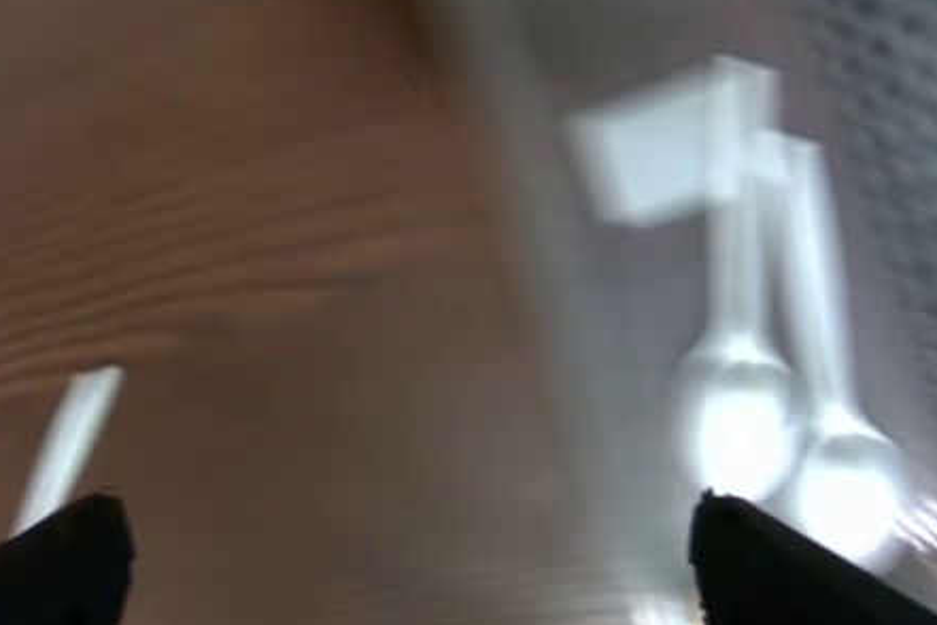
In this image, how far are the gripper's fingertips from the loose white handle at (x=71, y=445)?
30.2 centimeters.
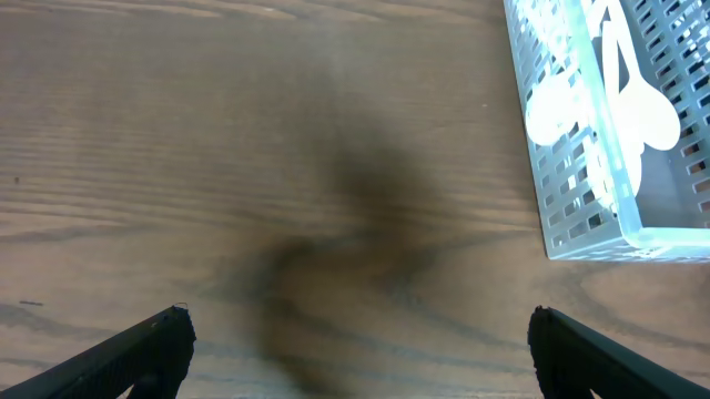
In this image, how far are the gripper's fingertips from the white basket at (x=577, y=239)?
16.4 centimeters.
